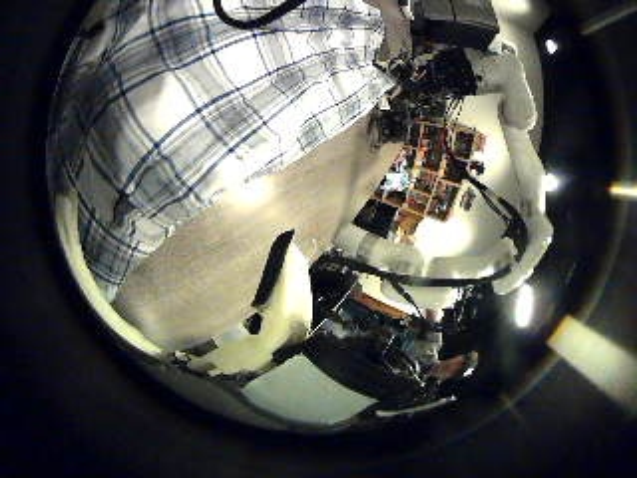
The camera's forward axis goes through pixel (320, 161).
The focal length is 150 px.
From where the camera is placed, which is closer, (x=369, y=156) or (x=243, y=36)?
(x=243, y=36)

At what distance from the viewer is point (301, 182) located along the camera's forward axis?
19.9cm

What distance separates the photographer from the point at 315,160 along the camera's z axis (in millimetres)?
211

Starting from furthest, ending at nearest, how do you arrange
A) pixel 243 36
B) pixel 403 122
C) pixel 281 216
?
1. pixel 403 122
2. pixel 281 216
3. pixel 243 36

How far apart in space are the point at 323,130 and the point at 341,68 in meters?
0.09

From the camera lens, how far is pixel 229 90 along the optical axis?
8.5cm

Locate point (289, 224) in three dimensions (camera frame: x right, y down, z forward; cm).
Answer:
(-4.4, 8.8, 19.9)

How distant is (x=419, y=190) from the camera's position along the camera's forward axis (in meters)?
2.11

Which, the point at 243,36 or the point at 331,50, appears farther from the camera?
the point at 331,50

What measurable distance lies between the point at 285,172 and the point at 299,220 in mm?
86

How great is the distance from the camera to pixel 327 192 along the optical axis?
257mm

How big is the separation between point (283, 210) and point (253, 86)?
0.15m

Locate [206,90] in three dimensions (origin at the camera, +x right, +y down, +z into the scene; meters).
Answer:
(-0.071, -0.043, 0.072)

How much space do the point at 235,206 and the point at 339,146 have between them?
179mm

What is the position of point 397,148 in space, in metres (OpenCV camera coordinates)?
(0.355, -0.060, 0.656)

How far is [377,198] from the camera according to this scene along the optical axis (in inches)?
102.55

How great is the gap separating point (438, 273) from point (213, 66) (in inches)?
22.96

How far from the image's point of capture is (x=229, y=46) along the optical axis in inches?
2.95

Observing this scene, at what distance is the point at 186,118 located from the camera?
6.6 cm

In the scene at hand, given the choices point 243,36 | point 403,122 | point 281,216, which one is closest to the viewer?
point 243,36

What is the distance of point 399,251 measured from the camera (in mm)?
365

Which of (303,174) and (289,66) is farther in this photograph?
(303,174)

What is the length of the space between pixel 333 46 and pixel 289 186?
181 millimetres
